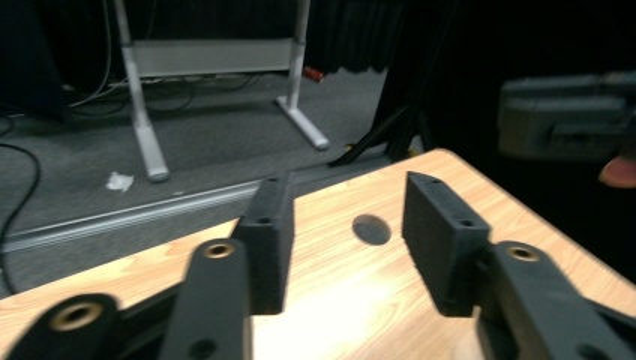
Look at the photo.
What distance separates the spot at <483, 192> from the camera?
50.2 cm
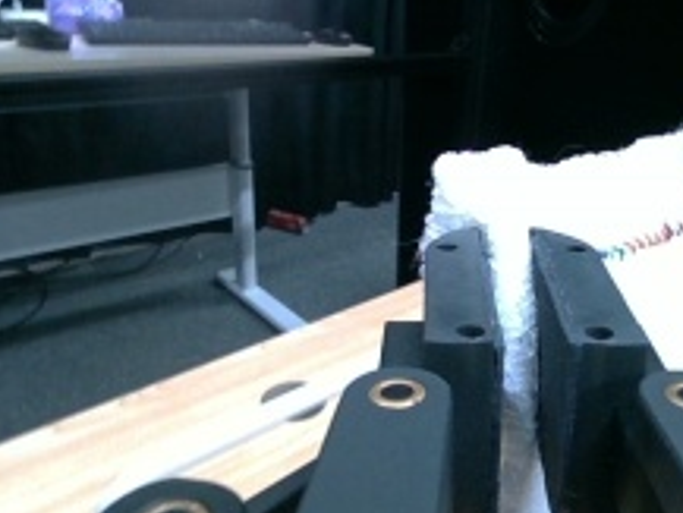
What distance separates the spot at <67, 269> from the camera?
214.6 cm
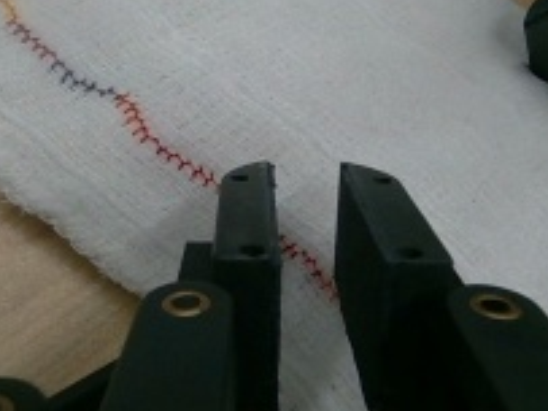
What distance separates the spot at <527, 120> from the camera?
14.1 cm
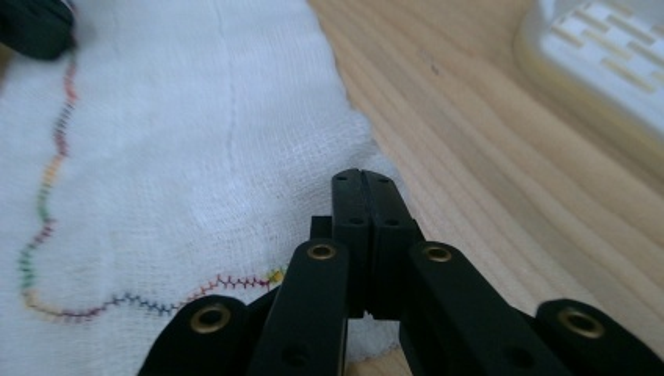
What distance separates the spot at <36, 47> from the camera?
14.6 cm
